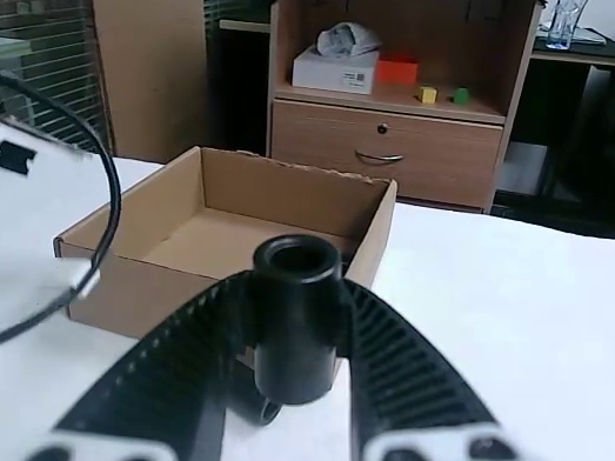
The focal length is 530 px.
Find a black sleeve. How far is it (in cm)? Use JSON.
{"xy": [299, 329], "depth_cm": 13.0}
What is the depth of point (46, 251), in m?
0.411
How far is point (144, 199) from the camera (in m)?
0.395
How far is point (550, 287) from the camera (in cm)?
42.5
